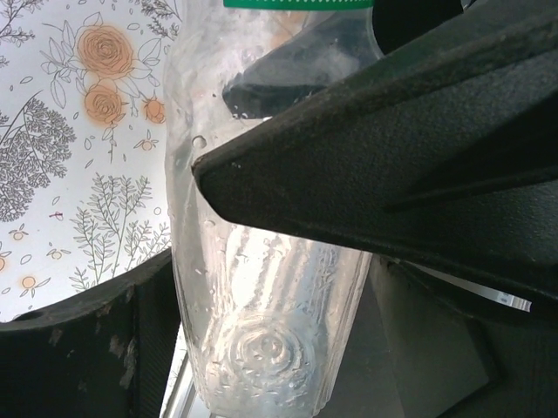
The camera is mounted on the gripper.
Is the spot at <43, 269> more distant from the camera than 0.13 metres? Yes
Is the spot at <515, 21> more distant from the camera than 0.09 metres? No
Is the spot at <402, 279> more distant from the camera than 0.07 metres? Yes
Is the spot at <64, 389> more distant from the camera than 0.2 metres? No
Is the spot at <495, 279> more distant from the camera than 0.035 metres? Yes
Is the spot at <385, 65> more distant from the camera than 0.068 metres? No
